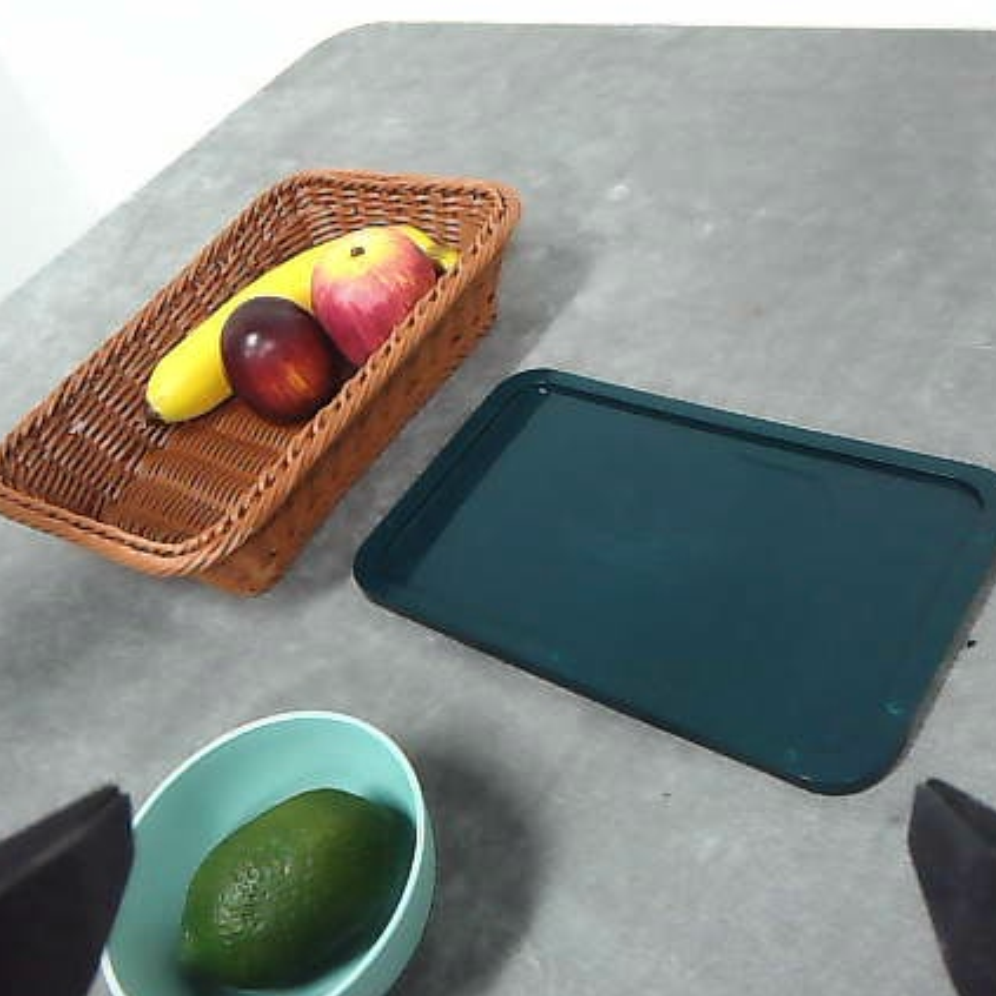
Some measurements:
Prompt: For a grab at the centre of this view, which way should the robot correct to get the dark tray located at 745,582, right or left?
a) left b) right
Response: b

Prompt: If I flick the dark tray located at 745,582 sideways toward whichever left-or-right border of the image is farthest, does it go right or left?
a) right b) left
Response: b

